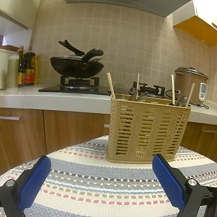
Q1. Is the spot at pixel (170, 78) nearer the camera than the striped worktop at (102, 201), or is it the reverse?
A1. The striped worktop at (102, 201)

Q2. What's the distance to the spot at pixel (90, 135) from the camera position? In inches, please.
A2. 18.3 inches

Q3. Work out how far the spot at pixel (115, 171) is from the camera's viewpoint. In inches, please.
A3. 9.7 inches

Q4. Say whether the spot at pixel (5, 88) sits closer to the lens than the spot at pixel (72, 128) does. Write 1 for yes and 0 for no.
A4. 0

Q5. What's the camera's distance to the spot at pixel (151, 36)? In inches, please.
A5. 37.1 inches

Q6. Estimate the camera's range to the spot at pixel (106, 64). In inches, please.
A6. 38.3 inches

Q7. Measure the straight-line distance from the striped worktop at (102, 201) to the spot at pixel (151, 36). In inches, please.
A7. 46.0 inches

